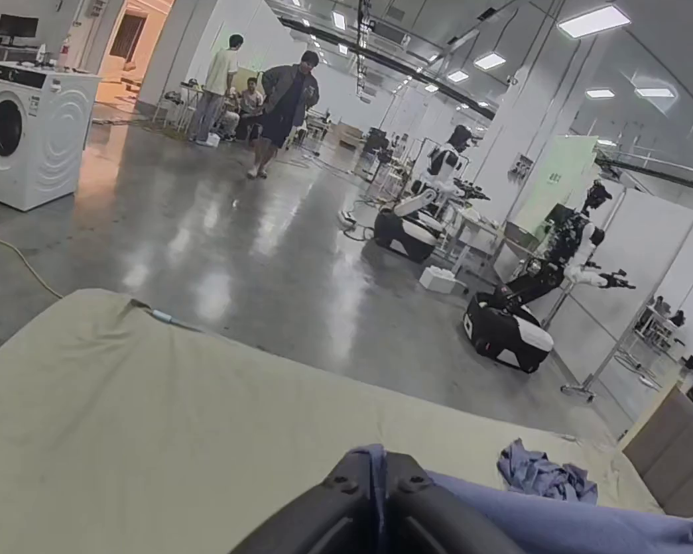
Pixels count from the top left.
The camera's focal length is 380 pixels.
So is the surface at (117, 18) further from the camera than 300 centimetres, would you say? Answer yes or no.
Yes
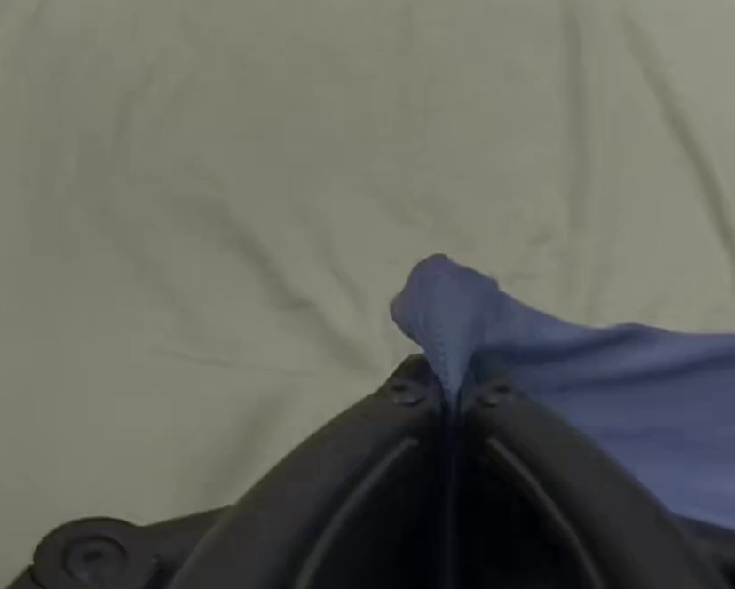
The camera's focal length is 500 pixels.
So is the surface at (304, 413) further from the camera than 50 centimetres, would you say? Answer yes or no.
No
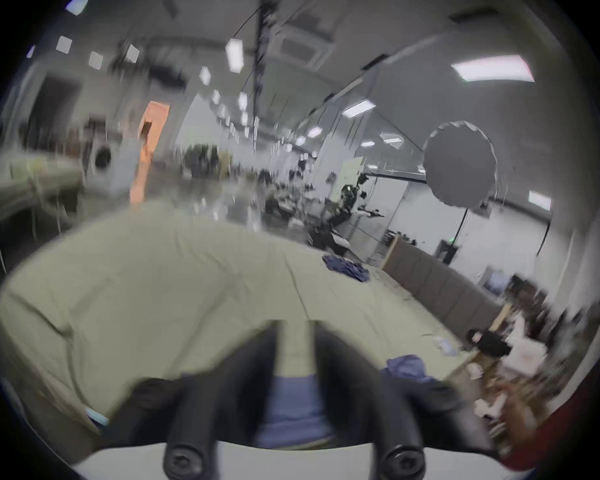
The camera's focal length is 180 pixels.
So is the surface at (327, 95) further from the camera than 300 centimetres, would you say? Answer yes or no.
Yes
